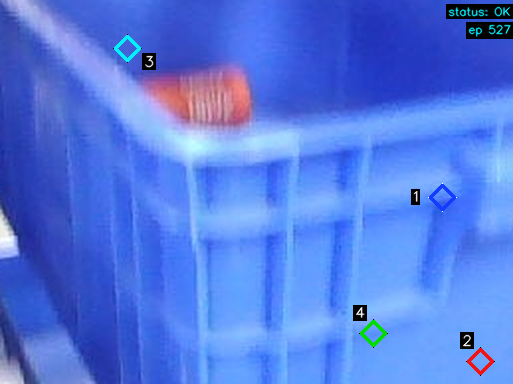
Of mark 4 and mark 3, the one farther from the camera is mark 3.
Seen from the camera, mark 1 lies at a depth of 35.2 cm.
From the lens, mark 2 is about 40.2 cm away.
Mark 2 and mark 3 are 39.4 cm apart.
